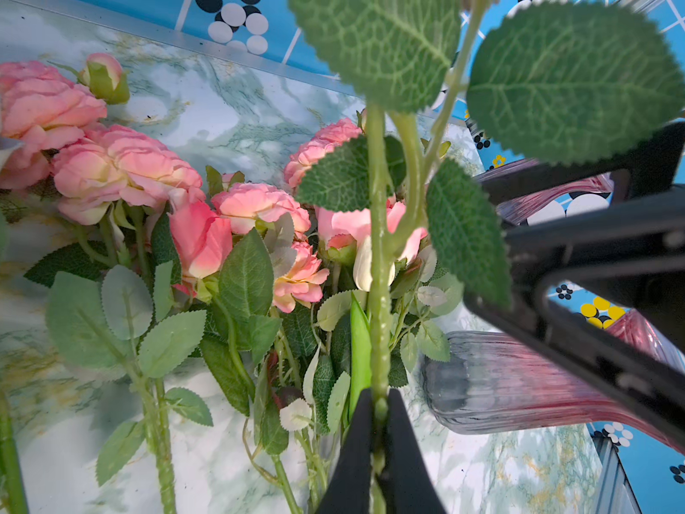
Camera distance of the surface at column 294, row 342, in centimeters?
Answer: Around 23.9 cm.
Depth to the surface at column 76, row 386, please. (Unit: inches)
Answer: Around 7.7 in.
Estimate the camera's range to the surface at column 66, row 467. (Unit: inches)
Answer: Around 7.3 in.
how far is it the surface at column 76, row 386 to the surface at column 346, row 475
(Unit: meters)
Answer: Around 0.207 m.
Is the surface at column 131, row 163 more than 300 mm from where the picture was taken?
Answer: No.
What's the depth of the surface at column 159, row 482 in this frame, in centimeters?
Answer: Around 20.1 cm.
